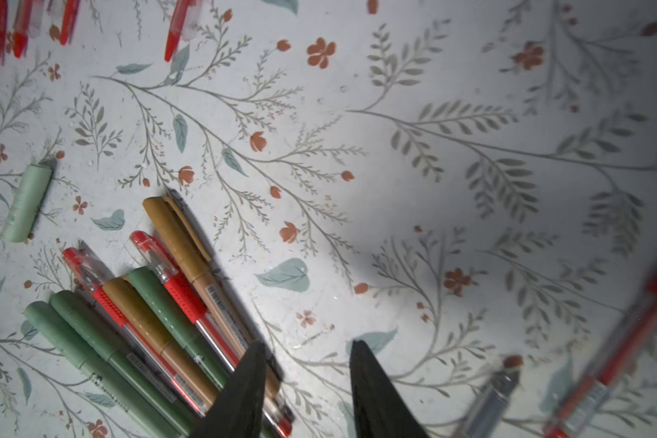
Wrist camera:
> How far is it from the fingertips to the brown pen at 121,292? Measure in cm. Just the number.
14.2
